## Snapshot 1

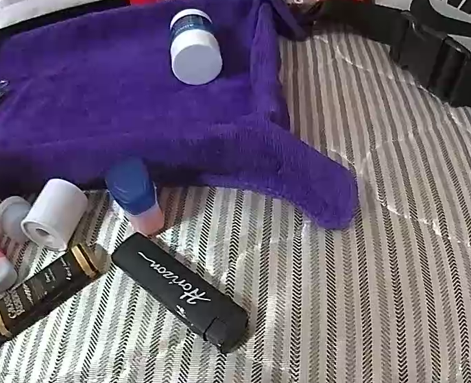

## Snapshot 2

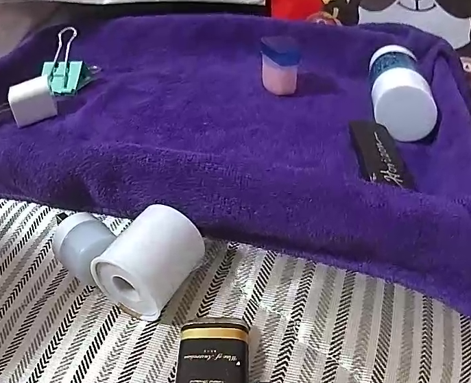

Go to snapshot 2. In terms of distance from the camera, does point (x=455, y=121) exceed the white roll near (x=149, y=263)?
Yes.

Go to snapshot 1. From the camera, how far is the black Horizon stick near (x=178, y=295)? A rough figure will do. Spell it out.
One hundred eighty-four millimetres.

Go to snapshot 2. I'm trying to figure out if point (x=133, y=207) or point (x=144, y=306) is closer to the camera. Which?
Point (x=144, y=306).

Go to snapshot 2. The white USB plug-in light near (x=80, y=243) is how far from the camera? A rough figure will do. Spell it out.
One hundred forty-five millimetres.

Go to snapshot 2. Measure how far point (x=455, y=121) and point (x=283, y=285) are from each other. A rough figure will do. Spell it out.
One hundred twenty-seven millimetres.

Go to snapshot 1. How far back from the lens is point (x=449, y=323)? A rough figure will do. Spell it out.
One hundred seventy millimetres.

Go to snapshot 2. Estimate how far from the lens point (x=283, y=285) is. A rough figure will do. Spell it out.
One hundred fifty-three millimetres.

